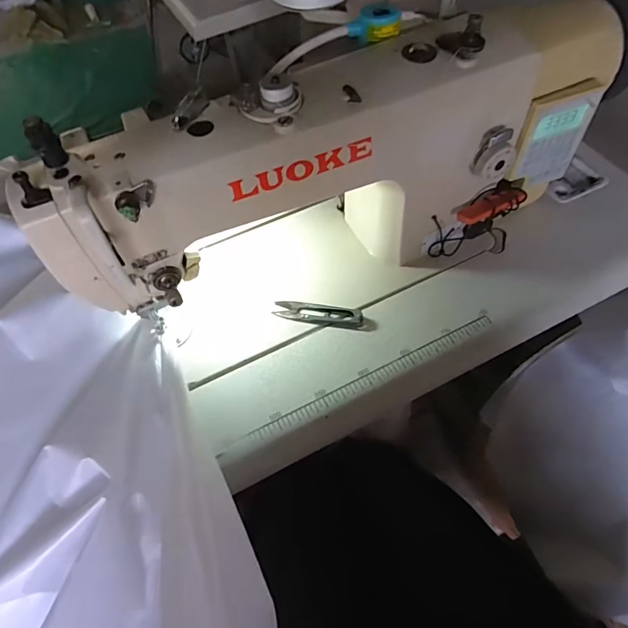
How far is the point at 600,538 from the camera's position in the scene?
56.0cm

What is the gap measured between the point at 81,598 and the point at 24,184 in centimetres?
31.5

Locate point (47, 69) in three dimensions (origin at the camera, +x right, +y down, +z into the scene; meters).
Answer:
(-1.325, -1.212, 2.228)

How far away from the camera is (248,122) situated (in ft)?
1.154

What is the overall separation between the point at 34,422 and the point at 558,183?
2.234 ft

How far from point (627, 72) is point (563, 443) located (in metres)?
0.457

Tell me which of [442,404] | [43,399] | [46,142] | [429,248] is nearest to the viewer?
[46,142]

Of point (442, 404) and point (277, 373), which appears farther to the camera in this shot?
point (442, 404)

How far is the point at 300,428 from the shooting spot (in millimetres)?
445

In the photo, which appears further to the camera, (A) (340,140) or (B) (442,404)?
(B) (442,404)

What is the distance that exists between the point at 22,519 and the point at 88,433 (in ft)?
0.277

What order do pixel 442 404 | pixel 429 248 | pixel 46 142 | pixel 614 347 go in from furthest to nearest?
pixel 442 404
pixel 614 347
pixel 429 248
pixel 46 142

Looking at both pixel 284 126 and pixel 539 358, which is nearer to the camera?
pixel 284 126

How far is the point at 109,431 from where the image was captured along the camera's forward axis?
42.1cm

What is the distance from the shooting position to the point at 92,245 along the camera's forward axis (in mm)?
345

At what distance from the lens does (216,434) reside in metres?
0.439

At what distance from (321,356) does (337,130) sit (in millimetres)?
230

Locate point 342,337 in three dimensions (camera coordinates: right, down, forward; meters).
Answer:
(0.031, 0.026, 0.496)

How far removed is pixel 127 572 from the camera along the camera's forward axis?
38.5 cm

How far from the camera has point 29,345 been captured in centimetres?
44.8

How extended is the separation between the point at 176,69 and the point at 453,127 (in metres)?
2.118

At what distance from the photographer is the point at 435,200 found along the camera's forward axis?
1.583ft

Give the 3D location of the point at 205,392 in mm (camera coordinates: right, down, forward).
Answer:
(-111, 81, 459)
